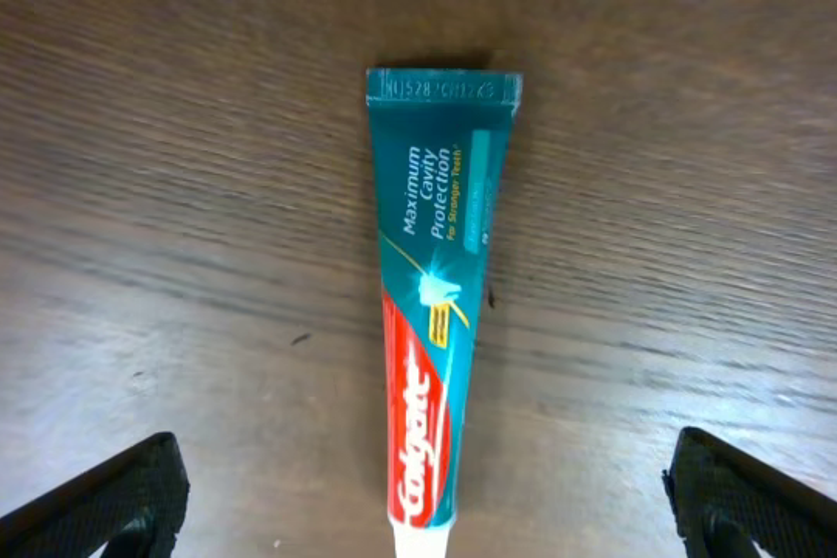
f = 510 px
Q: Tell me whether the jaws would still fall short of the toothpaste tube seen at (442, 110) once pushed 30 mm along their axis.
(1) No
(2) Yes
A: (2)
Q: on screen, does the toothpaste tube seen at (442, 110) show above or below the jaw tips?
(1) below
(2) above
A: (2)
